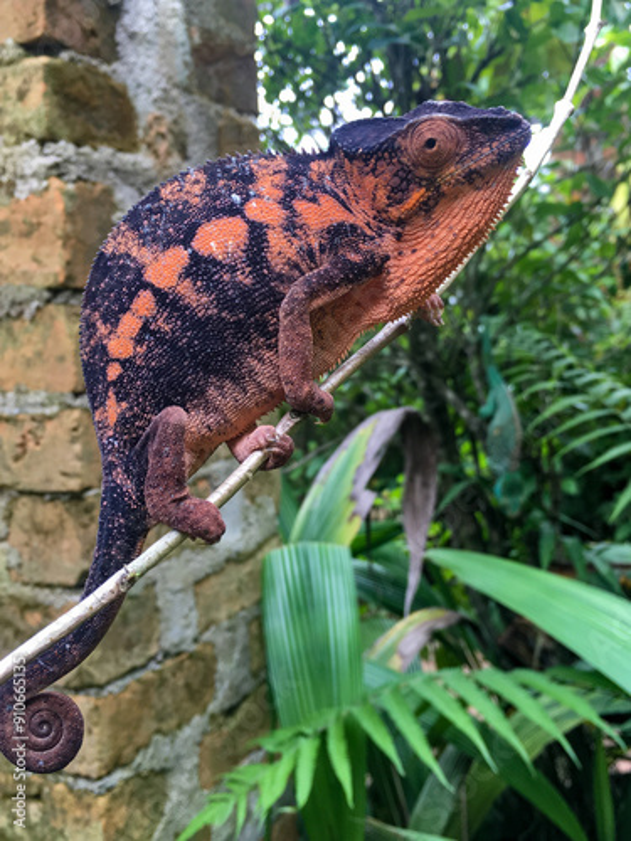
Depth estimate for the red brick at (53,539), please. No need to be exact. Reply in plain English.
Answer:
Its depth is about 75 cm.
